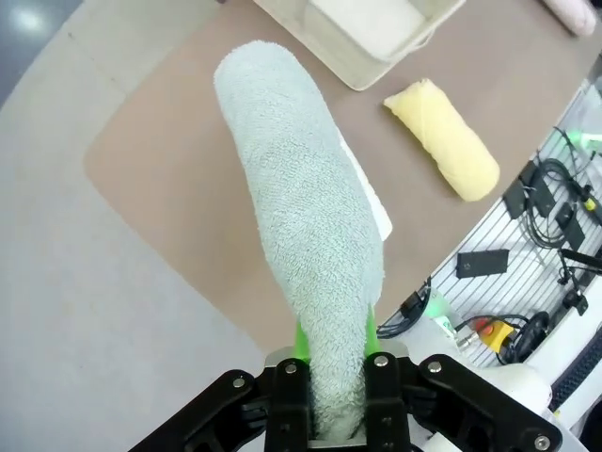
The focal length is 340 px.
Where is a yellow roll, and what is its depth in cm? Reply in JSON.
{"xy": [423, 105], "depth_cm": 46.5}
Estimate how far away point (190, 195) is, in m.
0.53
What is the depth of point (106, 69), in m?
1.25
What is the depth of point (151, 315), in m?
1.43
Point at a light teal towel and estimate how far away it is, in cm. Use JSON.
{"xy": [318, 231], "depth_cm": 13.5}
